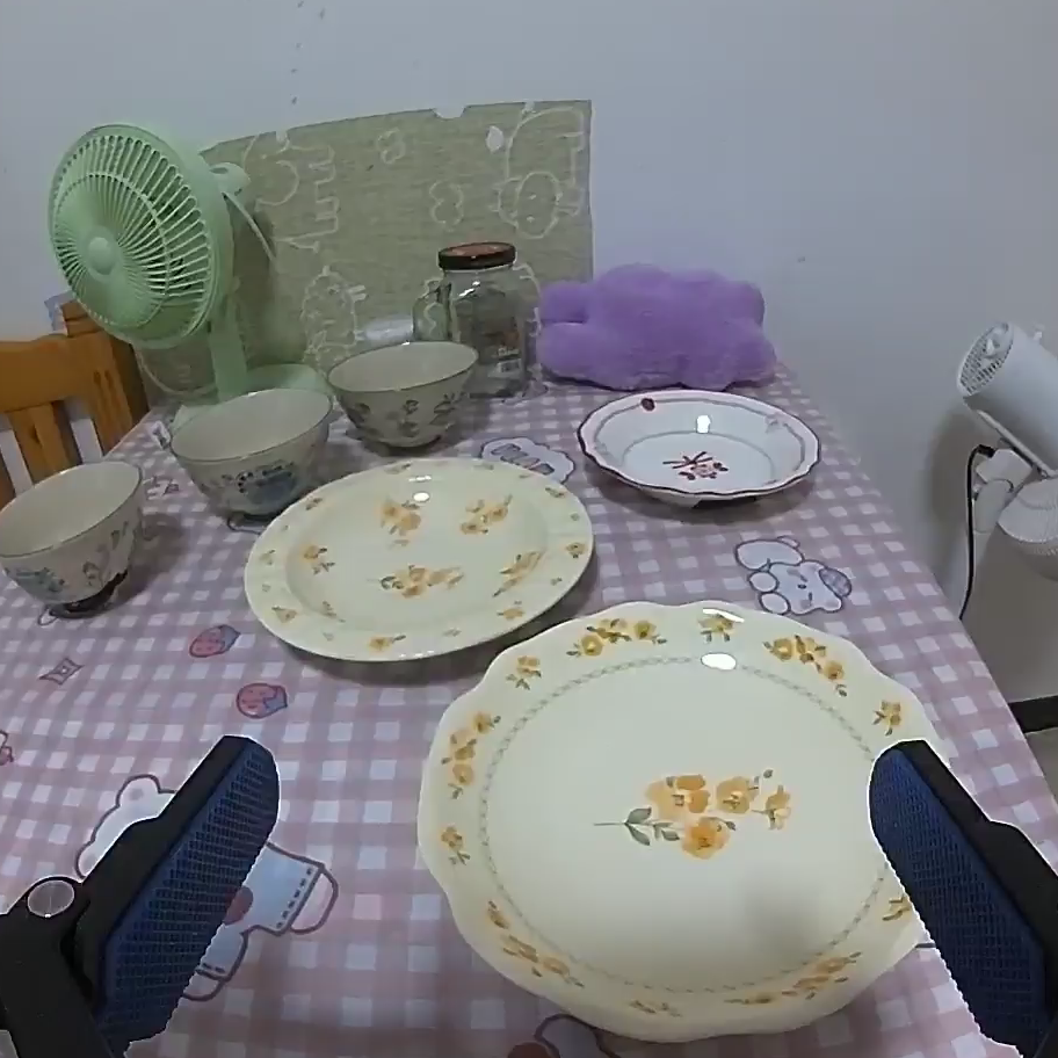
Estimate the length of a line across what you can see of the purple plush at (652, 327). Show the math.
Physical span ≈ 21.1 cm
Edges: (542, 327), (760, 327)
Apparent span = 760 − 542 = 218 px
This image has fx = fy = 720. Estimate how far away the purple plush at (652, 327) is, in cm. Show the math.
Depth = focal length × physical span / apparent span = 720 × 21.1 / 218 = 69.7 cm
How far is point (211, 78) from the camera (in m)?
0.568
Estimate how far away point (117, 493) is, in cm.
43.3
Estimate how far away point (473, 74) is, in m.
0.592
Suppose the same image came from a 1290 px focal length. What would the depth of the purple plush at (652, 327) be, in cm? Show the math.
Depth = focal length × physical span / apparent span = 1290 × 21.1 / 218 = 124.9 cm
